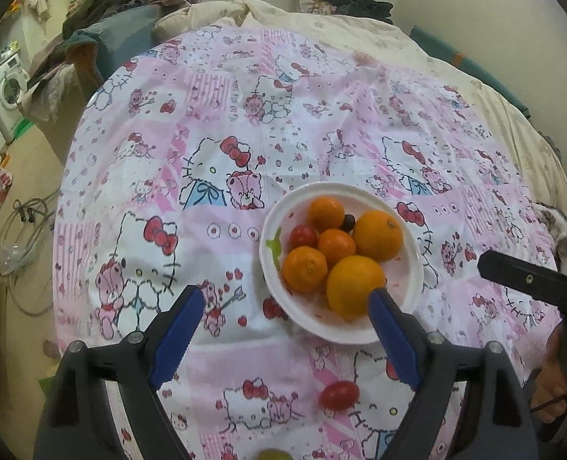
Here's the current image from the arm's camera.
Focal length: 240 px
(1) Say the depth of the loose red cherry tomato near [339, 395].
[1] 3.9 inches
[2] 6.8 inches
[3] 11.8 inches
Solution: [2] 6.8 inches
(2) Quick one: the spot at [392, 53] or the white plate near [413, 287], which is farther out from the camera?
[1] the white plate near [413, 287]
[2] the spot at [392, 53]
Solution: [2] the spot at [392, 53]
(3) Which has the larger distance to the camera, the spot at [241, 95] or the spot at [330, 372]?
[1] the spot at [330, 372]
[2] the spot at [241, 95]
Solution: [2] the spot at [241, 95]
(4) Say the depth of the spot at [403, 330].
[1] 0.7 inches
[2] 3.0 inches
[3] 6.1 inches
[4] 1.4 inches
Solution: [2] 3.0 inches
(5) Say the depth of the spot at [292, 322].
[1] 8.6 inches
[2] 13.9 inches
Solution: [1] 8.6 inches
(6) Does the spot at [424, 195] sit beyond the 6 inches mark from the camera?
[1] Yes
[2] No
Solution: [1] Yes
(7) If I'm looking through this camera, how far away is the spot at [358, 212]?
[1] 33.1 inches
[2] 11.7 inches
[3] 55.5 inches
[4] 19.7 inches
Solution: [2] 11.7 inches
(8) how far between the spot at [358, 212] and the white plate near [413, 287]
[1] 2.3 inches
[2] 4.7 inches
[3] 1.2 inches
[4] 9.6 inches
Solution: [2] 4.7 inches
